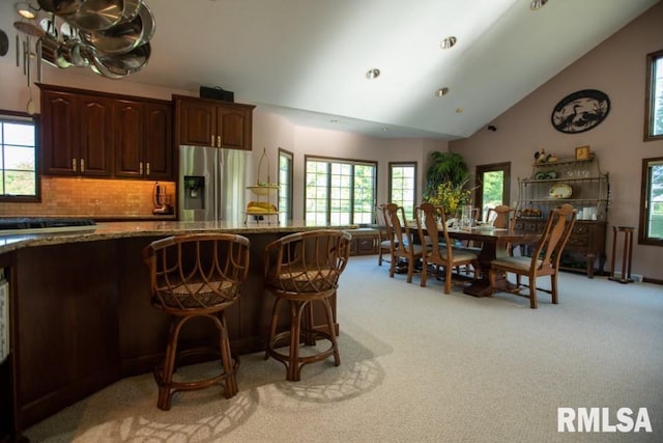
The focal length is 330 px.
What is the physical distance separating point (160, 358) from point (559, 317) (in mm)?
3396

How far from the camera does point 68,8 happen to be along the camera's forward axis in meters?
1.53

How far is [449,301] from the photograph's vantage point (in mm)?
3617

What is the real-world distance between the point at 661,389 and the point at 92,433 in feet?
9.81

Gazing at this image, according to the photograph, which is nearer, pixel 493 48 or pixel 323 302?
pixel 323 302

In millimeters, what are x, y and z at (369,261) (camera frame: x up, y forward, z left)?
(-759, 6176, -710)

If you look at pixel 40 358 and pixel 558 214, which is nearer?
pixel 40 358

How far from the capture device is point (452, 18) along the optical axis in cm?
414

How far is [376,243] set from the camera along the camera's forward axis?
7.09 metres

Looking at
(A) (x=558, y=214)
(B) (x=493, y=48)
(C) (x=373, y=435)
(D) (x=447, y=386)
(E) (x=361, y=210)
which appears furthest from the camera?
(E) (x=361, y=210)

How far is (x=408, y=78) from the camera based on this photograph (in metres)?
5.09

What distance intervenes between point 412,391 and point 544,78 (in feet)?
20.6

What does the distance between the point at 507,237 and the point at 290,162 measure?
404 cm

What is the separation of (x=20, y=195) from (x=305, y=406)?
423 cm

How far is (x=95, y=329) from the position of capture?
1.78 meters

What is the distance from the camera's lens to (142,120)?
4.02 metres

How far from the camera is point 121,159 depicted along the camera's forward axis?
396cm

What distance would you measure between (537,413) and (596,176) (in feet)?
16.9

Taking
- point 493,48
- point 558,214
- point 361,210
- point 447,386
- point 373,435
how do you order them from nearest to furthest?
point 373,435 → point 447,386 → point 558,214 → point 493,48 → point 361,210

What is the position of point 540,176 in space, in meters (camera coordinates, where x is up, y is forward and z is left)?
(0.80, 5.93, -3.76)

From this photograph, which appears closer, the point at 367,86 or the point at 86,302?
the point at 86,302

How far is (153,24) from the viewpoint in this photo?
1913 millimetres

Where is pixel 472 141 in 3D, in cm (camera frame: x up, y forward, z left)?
(176, 724, -311)
